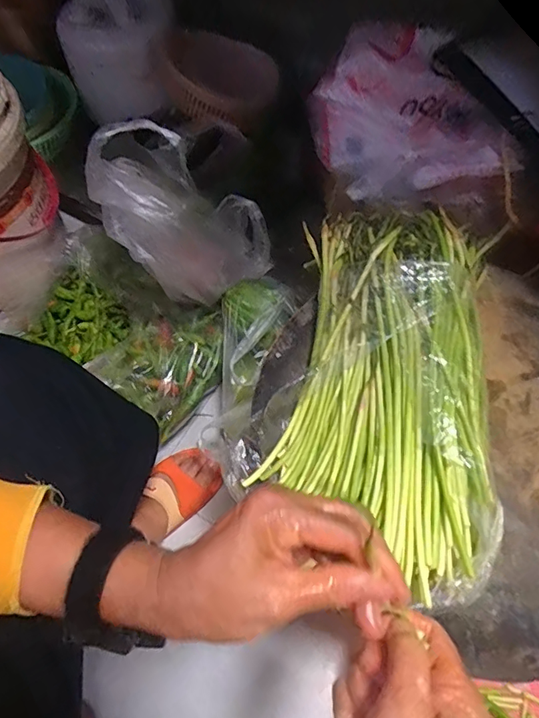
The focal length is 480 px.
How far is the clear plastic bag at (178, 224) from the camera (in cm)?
69.5
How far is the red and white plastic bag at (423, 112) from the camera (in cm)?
59.0
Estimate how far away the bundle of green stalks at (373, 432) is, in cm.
49.1
